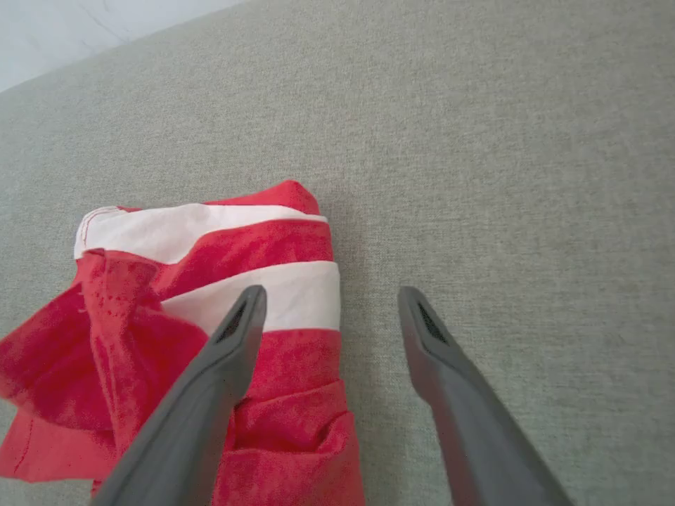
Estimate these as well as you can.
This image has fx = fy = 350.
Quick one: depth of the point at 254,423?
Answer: I'd say 0.131 metres.
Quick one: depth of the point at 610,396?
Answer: I'd say 0.127 metres.
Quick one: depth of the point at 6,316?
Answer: I'd say 0.242 metres.
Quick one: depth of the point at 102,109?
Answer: I'd say 0.308 metres.
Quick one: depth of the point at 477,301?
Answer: I'd say 0.150 metres.
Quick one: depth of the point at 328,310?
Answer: I'd say 0.147 metres.
